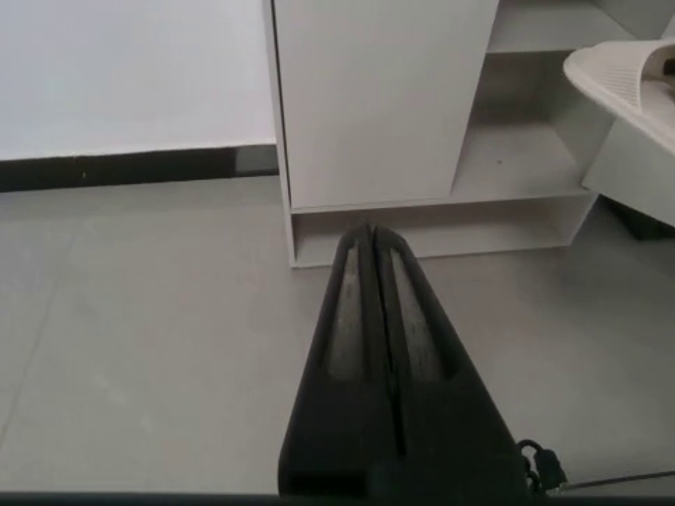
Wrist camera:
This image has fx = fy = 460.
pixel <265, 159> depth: 0.988 m
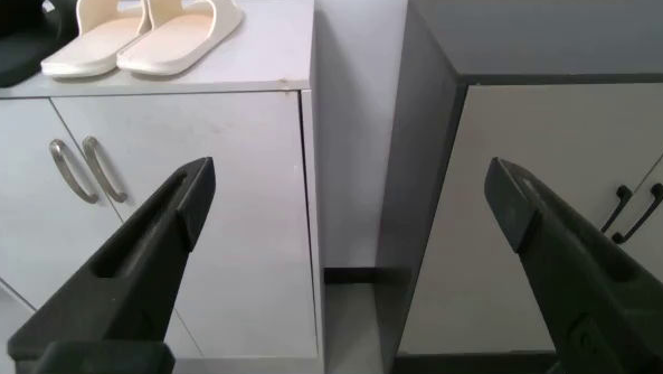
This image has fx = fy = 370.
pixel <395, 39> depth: 0.693 m
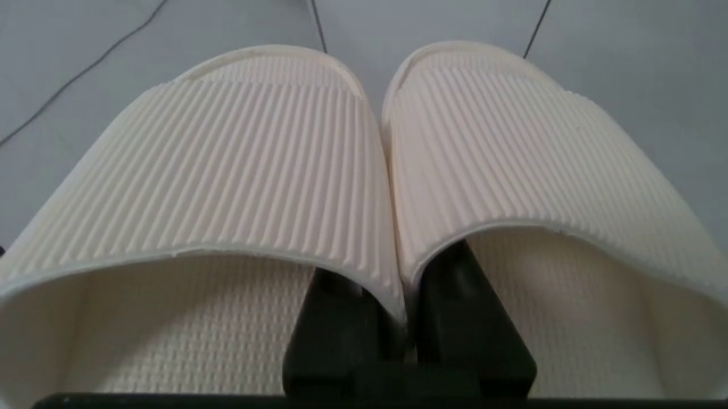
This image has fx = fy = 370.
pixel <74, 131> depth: 0.952 m
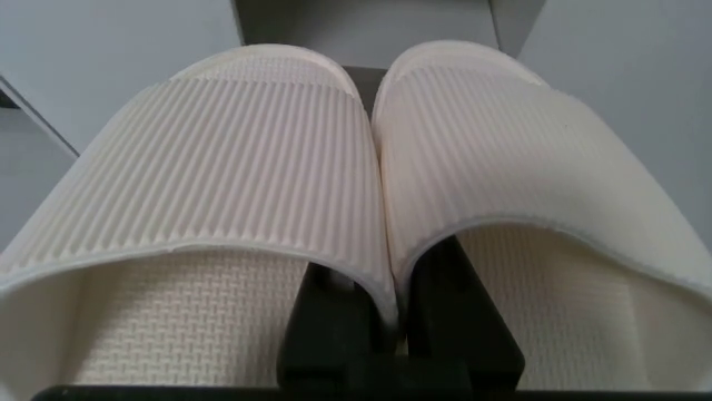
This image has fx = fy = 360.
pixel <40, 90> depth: 0.381 m
